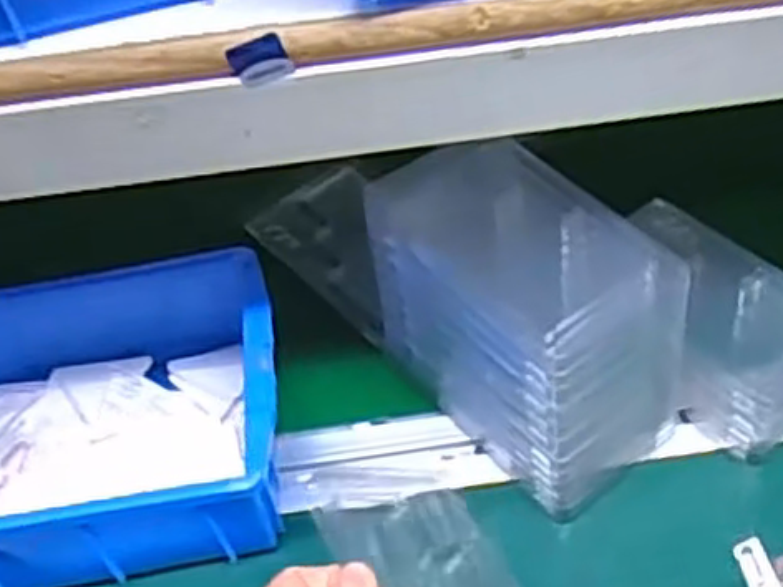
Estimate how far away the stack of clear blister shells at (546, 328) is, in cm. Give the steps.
Endpoints: (386, 173), (652, 449)
True size ≈ 17.4 cm
Size in pixels = sqrt((652 - 386)^2 + (449 - 173)^2) = 383 px
Focal length ≈ 1090 px
Depth = focal length * true size / size in pixels = 1090 * 17.4 / 383 = 49.5 cm
